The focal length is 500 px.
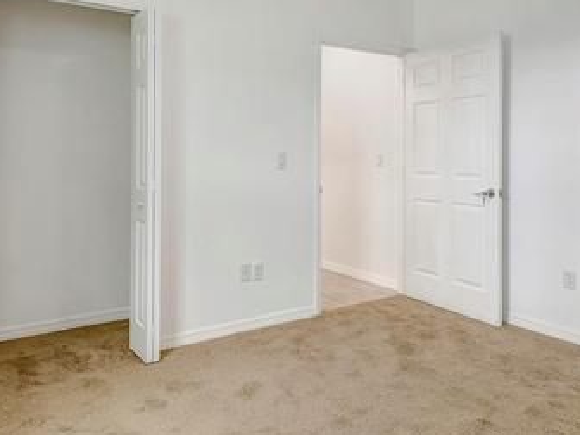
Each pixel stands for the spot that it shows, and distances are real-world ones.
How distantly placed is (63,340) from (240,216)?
1.40m

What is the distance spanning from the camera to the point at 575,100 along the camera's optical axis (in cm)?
317

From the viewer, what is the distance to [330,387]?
8.83 feet

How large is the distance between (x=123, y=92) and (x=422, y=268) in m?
2.75

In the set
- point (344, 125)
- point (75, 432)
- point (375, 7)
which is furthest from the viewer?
point (344, 125)

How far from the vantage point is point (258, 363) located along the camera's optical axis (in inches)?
118

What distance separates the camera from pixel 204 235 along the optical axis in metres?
3.31

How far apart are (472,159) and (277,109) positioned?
4.95 ft

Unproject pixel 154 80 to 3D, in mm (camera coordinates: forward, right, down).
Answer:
(2720, -760, -777)

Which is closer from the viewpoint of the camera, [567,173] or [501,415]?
[501,415]

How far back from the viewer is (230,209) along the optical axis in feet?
11.1

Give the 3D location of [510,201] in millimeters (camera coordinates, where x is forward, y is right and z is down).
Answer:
(3610, 1612, -133)

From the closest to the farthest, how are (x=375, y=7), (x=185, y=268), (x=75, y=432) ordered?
(x=75, y=432), (x=185, y=268), (x=375, y=7)

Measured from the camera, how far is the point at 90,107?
138 inches

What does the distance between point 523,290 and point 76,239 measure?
10.5ft

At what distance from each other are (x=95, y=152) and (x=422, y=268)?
273 cm

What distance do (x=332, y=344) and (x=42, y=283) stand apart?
2011 millimetres

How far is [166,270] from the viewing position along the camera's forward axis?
320 cm

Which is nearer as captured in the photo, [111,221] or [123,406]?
[123,406]

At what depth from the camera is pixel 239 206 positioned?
3.41 meters

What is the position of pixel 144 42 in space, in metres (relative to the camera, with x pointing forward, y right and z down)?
(2.77, -0.84, -1.02)

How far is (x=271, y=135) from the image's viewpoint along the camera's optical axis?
11.4 ft

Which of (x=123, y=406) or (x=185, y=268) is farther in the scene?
(x=185, y=268)
